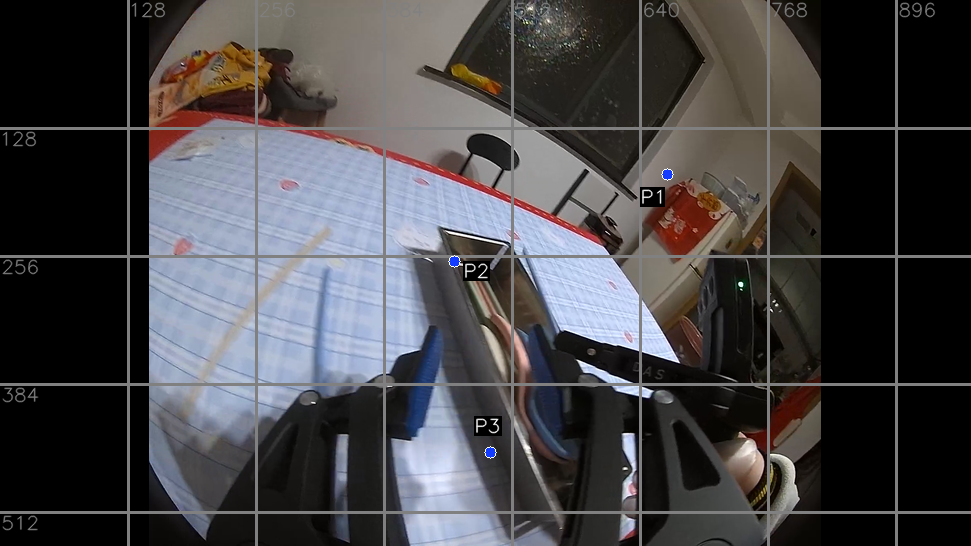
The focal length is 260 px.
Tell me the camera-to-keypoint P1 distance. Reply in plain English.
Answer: Approximately 1.48 metres.
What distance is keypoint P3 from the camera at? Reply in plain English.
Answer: It's 0.16 metres away.
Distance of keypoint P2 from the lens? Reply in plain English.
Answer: Roughly 0.23 metres.
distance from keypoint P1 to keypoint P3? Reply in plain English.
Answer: My estimate is 2.07 metres.
